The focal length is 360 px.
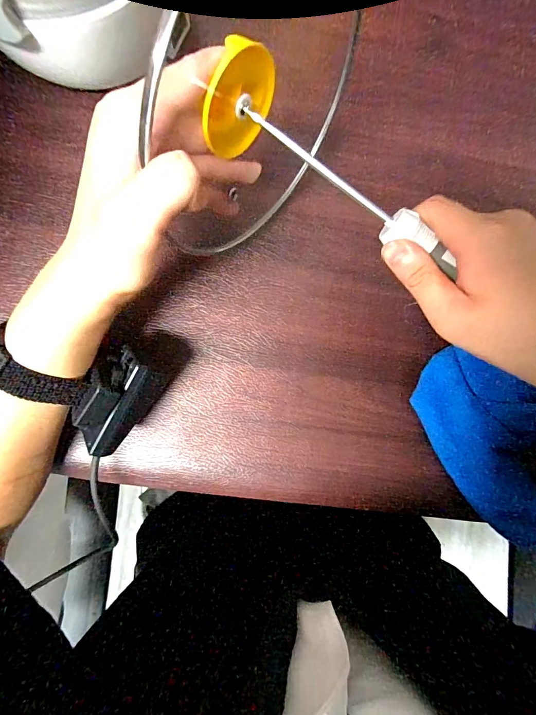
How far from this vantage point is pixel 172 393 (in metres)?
0.285

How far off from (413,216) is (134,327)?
204 millimetres

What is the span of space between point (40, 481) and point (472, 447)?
0.312 metres

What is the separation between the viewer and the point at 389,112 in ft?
1.036

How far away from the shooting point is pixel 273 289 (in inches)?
11.68

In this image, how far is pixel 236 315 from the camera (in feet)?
0.957

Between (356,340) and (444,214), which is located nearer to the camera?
(444,214)

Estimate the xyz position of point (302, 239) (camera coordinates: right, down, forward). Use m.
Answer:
(0.028, -0.098, 0.301)

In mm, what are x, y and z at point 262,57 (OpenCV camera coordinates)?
(-3, -158, 192)

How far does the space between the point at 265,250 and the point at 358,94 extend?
0.531ft

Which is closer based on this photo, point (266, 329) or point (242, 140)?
point (242, 140)

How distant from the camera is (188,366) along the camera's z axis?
287 mm

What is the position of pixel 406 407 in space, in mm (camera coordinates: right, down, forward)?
(113, 41, 299)

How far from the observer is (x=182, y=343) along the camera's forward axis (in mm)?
286

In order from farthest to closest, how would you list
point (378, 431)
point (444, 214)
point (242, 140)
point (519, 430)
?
point (378, 431)
point (519, 430)
point (242, 140)
point (444, 214)

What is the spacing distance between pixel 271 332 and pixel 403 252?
0.410 ft

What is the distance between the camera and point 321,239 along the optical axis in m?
0.303

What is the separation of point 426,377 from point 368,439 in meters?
0.068

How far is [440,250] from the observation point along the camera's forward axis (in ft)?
0.662

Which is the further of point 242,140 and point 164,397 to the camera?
point 164,397

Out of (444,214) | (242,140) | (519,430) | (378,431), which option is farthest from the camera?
(378,431)

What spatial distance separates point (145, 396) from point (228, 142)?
183 millimetres

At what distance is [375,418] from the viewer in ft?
0.979
